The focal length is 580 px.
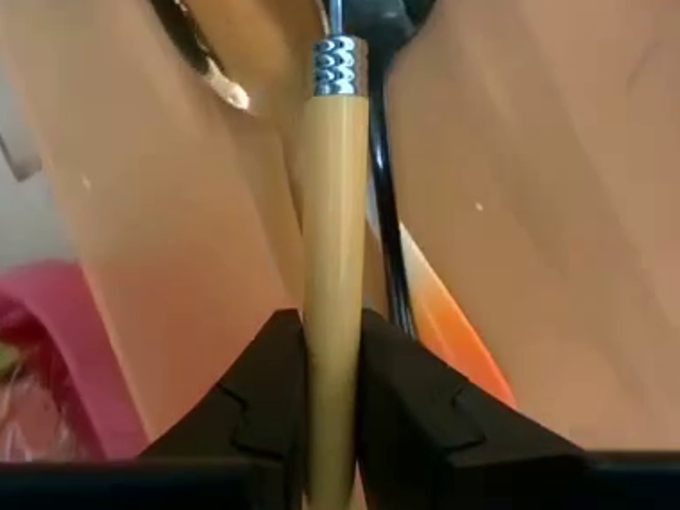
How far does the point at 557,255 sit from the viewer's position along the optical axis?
147mm

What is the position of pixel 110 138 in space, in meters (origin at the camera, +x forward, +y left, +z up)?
(0.163, 0.067, 0.034)

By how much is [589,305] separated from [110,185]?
5.23 inches

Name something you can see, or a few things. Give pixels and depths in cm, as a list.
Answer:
- tan-handled spoon (326, 231): 8.9 cm

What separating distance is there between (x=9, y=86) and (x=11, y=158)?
0.85 inches

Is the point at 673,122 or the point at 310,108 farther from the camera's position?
the point at 673,122

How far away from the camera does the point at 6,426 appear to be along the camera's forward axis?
0.404 ft

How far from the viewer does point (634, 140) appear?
139 mm

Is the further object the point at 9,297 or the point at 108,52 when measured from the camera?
the point at 108,52

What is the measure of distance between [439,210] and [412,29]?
1.73 inches

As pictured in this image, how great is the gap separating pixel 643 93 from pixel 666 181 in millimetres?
21

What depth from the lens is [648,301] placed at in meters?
0.145

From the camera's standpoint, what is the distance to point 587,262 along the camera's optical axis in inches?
5.74

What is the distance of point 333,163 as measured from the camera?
0.291ft

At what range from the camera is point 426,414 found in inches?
2.70

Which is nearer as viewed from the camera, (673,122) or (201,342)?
(673,122)

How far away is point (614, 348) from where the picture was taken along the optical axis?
5.85 inches

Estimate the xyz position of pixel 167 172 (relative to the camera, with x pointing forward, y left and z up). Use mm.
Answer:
(161, 49, 23)
